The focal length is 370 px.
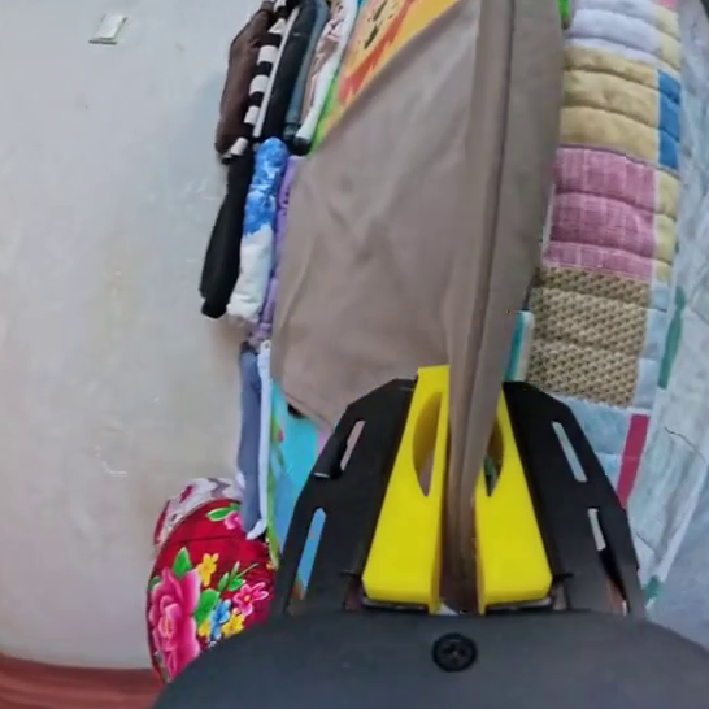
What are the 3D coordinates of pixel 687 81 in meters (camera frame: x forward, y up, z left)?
(0.159, 0.234, -0.246)

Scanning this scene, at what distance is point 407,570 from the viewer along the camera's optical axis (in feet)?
0.20

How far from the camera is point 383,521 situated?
2.86 inches

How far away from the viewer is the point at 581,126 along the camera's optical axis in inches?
7.19

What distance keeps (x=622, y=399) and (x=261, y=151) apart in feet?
2.81

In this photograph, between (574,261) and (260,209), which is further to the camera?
(260,209)

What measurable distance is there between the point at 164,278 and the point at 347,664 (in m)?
1.27

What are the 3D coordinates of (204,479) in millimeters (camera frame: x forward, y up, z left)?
(1231, -424, 548)

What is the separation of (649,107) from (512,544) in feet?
0.96

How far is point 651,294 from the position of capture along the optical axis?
0.581 feet

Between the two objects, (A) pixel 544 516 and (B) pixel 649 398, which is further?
(B) pixel 649 398

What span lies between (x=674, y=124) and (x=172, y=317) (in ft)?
4.22

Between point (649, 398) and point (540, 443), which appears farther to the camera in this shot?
point (649, 398)

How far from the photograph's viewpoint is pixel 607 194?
0.18 m

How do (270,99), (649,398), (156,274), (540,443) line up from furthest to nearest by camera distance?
(156,274), (270,99), (649,398), (540,443)

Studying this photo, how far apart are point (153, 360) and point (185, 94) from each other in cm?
85.9

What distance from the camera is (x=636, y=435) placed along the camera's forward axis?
0.19m

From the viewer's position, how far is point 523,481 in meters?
0.07

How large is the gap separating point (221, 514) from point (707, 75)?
1.27 metres

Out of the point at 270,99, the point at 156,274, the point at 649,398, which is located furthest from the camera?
the point at 156,274

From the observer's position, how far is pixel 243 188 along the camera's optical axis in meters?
0.80

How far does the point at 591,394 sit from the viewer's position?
19.6 centimetres

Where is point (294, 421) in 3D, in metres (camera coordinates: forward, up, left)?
(0.642, -0.114, 0.108)
